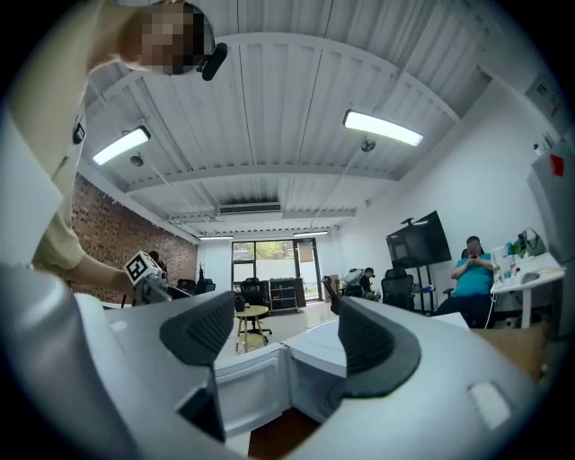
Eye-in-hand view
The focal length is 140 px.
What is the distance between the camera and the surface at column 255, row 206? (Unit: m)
~3.43 meters
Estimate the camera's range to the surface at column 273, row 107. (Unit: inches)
~60 inches
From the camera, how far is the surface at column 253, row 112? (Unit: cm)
~155 centimeters
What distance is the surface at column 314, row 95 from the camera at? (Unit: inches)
~54 inches
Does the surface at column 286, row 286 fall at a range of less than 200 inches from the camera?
yes
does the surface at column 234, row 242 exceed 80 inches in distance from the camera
yes
